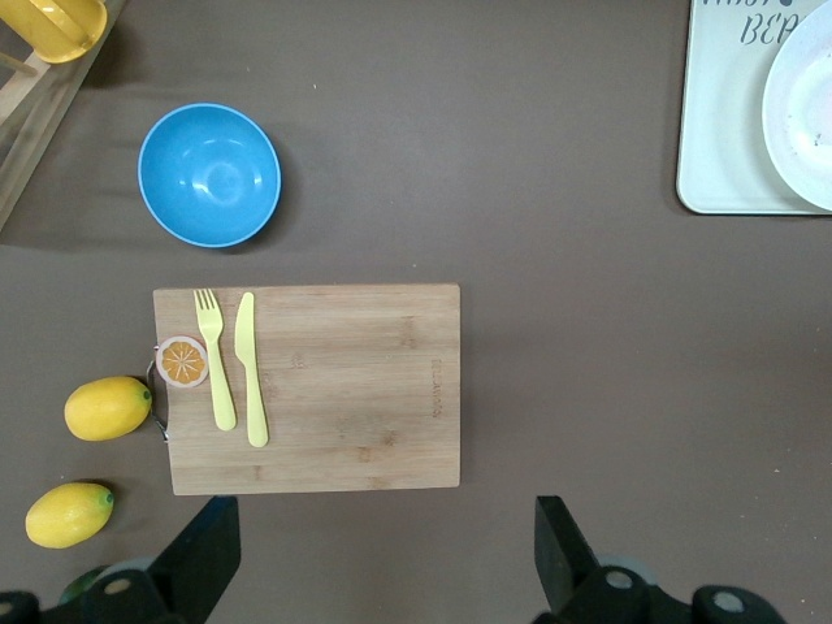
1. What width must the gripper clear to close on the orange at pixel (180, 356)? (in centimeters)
5.4 centimeters.
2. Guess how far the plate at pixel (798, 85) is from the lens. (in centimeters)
54.8 centimeters.
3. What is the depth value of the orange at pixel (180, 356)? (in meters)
0.546 meters.
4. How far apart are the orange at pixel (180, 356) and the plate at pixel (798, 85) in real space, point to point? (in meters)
0.738 meters.
